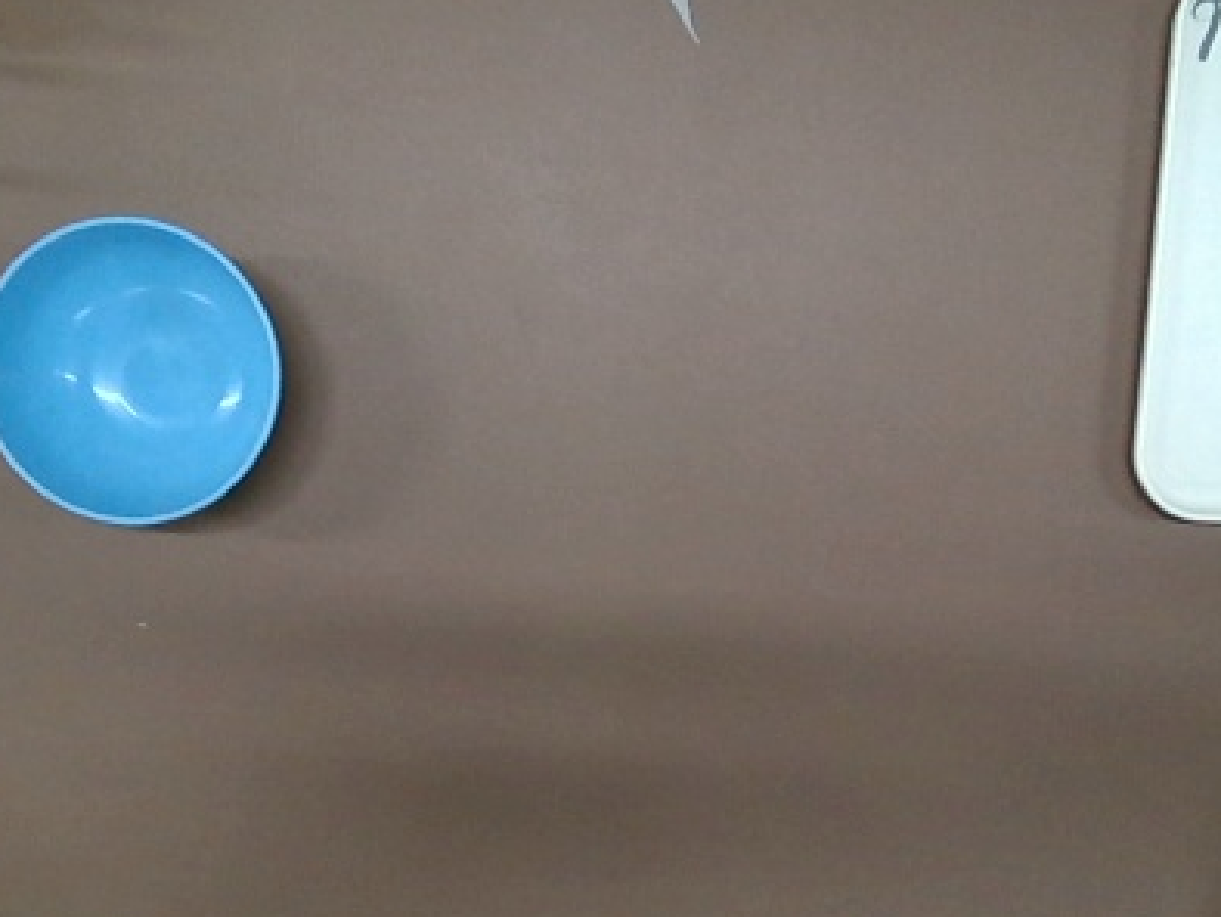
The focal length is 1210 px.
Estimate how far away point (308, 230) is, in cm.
56.8
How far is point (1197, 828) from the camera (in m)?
0.601
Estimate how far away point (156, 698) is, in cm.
59.5
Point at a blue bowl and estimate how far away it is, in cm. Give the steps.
Position in the image: (128, 373)
Edge pixels: (128, 218), (128, 522)
Apparent span = 522 - 218 = 304 px
True span ~ 13.5 cm
Distance = focal length * true span / apparent span = 1210 * 13.5 / 304 = 53.7 cm
